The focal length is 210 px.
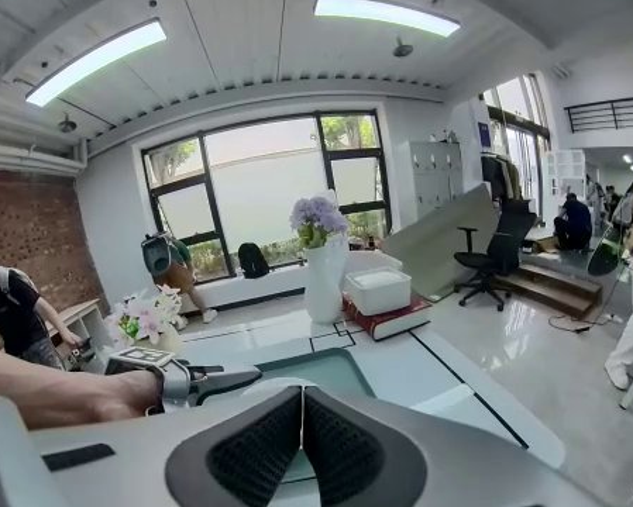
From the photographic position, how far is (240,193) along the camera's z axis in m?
2.94

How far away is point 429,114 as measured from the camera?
9.673ft

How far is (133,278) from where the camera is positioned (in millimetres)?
2509

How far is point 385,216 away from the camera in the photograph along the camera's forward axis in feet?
11.06

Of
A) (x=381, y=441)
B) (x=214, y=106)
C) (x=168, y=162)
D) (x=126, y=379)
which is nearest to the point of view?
(x=381, y=441)

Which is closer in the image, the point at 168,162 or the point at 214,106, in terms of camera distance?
the point at 214,106

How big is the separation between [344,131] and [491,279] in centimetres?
281.9

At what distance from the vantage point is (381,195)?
332.7 cm

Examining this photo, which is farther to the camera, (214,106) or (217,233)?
(217,233)

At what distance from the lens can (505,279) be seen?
2140 millimetres

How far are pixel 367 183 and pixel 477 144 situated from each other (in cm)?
220.1

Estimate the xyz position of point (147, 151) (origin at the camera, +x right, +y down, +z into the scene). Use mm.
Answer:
(-2460, -1605, 2543)

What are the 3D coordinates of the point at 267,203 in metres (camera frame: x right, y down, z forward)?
(-0.703, -0.730, 3.023)

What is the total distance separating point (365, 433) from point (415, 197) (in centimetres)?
299.0

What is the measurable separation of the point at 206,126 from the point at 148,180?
1.15 metres

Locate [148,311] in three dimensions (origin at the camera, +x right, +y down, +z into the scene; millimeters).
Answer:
(-395, 127, 406)

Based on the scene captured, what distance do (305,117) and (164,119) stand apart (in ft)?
6.30

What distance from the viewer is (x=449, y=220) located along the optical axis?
2.51 m

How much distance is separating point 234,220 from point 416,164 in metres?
2.58

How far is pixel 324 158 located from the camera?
3.04m

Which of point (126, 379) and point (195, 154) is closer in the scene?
point (126, 379)

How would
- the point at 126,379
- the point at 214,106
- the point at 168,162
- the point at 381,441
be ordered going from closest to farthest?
the point at 381,441 < the point at 126,379 < the point at 214,106 < the point at 168,162

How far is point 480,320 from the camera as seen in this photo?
1.69 m
